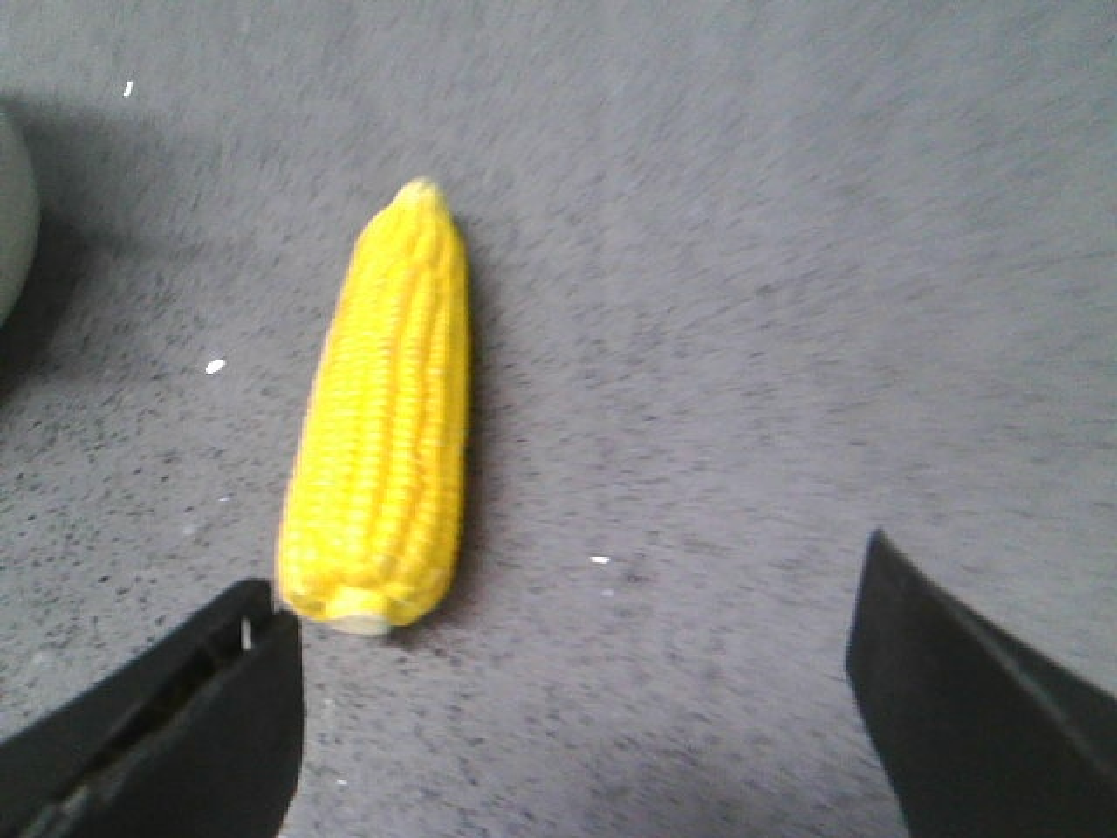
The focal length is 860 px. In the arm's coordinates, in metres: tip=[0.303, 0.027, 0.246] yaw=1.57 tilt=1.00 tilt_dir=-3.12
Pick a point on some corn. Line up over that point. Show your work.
Corn: at (367, 549)
Where the gripper would land: (597, 837)
Gap right in the picture ≈ -0.057 m
Gap up in the picture ≈ 0.061 m
Picture right, in the arm's axes = (cos(yaw), sin(yaw)) = (cos(1.57), sin(1.57)) = (0.001, 1.000)
Picture up, in the arm's axes = (-sin(yaw), cos(yaw)) = (-1.000, 0.001)
Move = gap right × picture right + gap up × picture up = -0.057 × (0.001, 1.000) + 0.061 × (-1.000, 0.001) = (-0.061, -0.057) m
Target = tip + move = (0.303, 0.027) + (-0.061, -0.057) = (0.242, -0.030) m
Length of the move = √((-0.061)² + (-0.057)²) = 0.083 m
Lined up already (within 0.02 m)? 0.083 ≥ 0.02, so no
